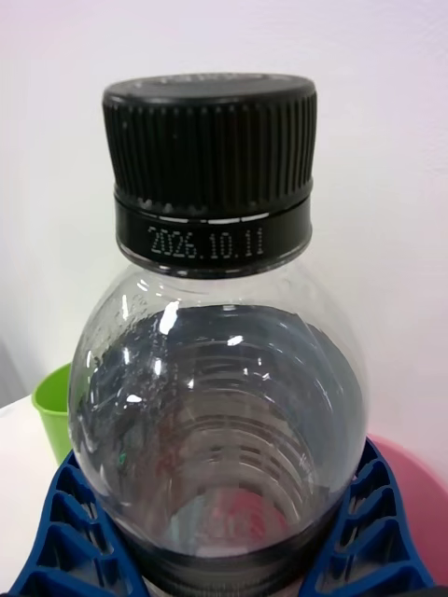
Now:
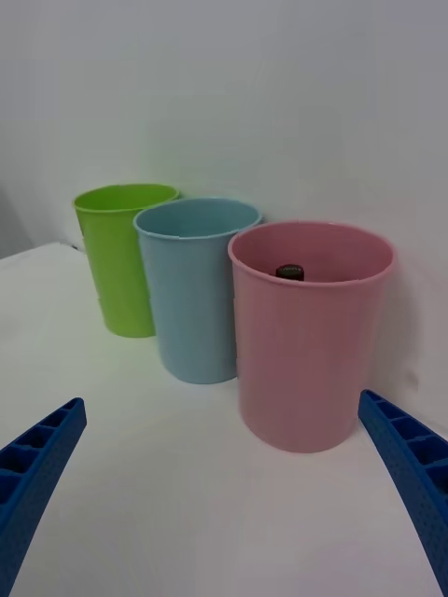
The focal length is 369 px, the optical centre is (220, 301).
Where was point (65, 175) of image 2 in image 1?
[47, 327]
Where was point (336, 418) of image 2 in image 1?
out of view
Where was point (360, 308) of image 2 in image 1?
out of view
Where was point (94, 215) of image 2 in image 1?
[54, 419]
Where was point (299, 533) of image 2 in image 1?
out of view
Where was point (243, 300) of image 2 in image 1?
out of view
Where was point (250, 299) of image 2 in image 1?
out of view
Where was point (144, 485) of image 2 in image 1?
out of view
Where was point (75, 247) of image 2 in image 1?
hidden
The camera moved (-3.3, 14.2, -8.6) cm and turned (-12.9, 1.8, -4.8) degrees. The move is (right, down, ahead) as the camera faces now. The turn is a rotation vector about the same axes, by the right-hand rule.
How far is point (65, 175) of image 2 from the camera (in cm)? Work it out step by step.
In image 1: (47, 327)
Lens distortion: small
Corrected for the turn = (47, 327) rotated by (12.9, -1.8, 4.8) degrees = (32, 228)
Parallax in y = 228 - 175 = 53 px
Pixels from centre = 228 - 301 = -73 px
Depth = (focal length × move down - pixels from centre × move ahead) / parallax = (369 × 14.2 - (-73) × (-8.6)) / 53 = (5239.8 - 627.8) / 53 = 4612 / 53 = 87.0 cm
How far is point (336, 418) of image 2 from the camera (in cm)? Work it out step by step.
In image 1: out of view, so can't triangulate
Estimated depth ≈ 39.2 cm
